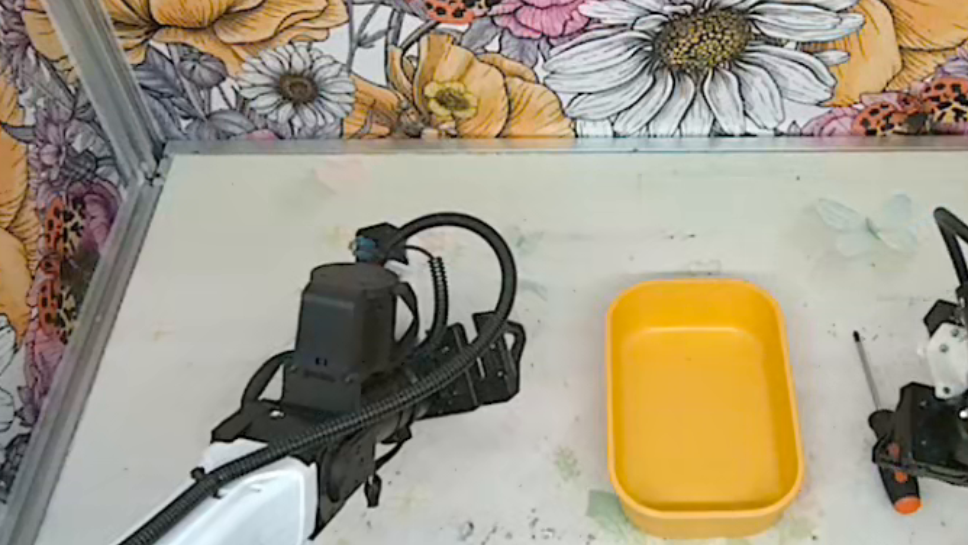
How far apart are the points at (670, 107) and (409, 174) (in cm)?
30.2
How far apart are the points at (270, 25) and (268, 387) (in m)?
0.585
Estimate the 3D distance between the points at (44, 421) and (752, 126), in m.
0.803
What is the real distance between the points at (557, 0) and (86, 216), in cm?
54.6
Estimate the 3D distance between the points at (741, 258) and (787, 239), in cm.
6.2
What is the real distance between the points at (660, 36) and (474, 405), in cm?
52.0
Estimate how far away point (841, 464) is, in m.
0.991
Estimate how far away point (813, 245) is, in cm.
117.1
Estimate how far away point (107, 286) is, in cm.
118.2
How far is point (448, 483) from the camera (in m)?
0.975
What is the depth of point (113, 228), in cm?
122.6
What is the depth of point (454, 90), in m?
1.223
